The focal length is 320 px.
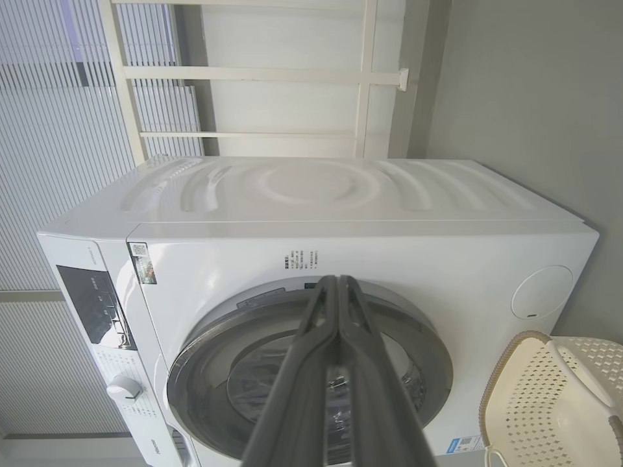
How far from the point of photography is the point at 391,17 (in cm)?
122.3

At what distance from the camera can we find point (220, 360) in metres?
0.49

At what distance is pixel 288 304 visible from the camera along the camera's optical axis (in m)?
0.42

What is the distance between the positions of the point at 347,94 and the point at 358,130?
0.458ft

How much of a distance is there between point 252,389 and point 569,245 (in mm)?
568

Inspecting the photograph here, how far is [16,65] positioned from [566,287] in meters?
1.80

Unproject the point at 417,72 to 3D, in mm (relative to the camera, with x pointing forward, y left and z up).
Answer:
(1101, -357, 541)

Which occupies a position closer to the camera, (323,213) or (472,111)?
(323,213)

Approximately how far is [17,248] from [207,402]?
1.51 m

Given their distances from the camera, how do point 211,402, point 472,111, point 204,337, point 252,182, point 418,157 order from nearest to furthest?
point 204,337 < point 211,402 < point 252,182 < point 472,111 < point 418,157

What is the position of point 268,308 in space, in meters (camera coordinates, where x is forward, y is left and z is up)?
(0.428, 0.058, -0.101)

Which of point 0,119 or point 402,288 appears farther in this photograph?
point 0,119

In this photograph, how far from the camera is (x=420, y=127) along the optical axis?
1147 millimetres

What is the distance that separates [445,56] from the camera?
1.04m

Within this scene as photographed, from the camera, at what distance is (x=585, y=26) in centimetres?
50.9

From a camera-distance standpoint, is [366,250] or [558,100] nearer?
[366,250]

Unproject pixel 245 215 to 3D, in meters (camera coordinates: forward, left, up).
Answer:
(0.498, 0.101, 0.026)

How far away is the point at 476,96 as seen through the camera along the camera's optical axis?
852 mm

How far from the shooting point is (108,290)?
1.520 feet

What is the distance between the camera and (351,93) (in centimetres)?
127.1

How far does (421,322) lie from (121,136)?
135.0 cm

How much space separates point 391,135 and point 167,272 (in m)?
1.15

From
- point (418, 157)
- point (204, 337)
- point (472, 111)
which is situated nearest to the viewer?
point (204, 337)
